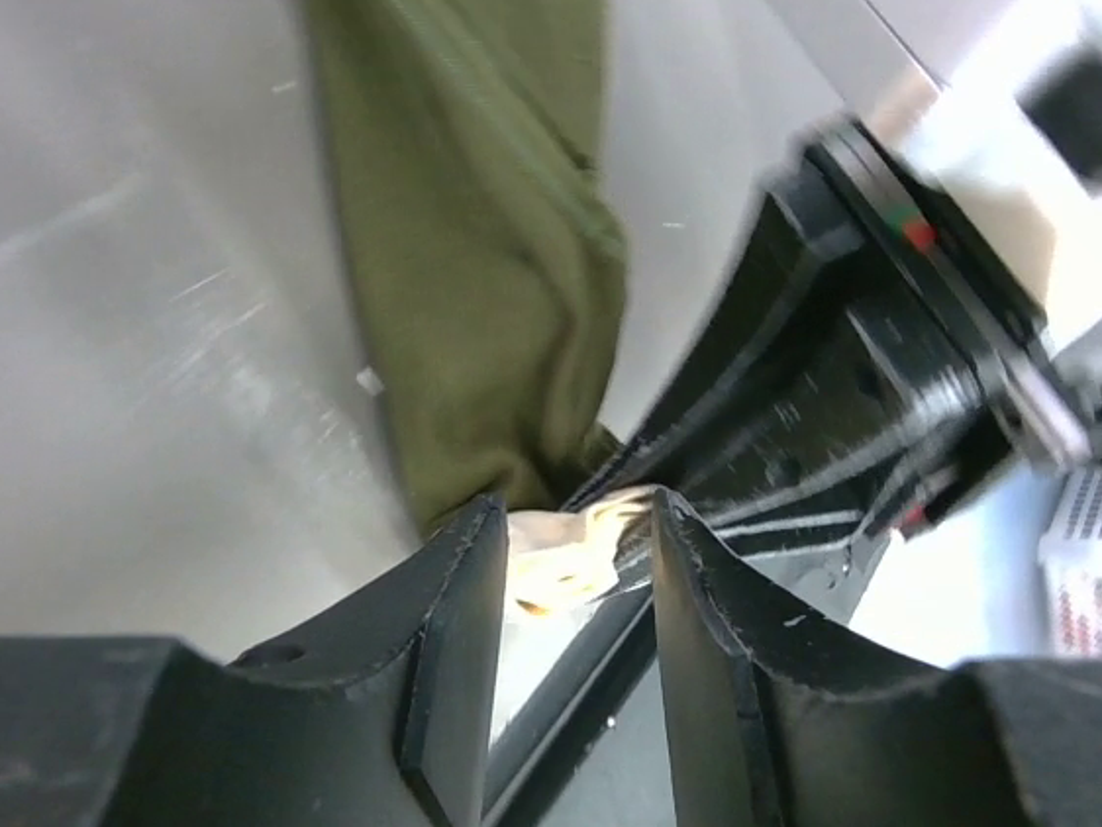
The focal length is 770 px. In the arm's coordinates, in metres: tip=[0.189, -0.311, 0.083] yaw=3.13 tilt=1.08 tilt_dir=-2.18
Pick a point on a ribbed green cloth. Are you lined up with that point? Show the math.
Ribbed green cloth: at (457, 48)
Where the gripper would land if lowered vertically: (377, 477)
Gap right in the image ≈ 0.014 m
Gap up in the image ≈ 0.108 m
Image right, in the arm's axes = (cos(yaw), sin(yaw)) = (cos(3.13), sin(3.13)) = (-1.000, 0.012)
Image up, in the arm's axes = (-sin(yaw), cos(yaw)) = (-0.012, -1.000)
Move = gap right × image right + gap up × image up = 0.014 × (-1.000, 0.012) + 0.108 × (-0.012, -1.000) = (-0.015, -0.108) m
Target = tip + move = (0.189, -0.311) + (-0.015, -0.108) = (0.174, -0.419) m
Length of the move = √((-0.015)² + (-0.108)²) = 0.109 m
Lined up (within 0.02 m)? 0.109 ≥ 0.02, so no
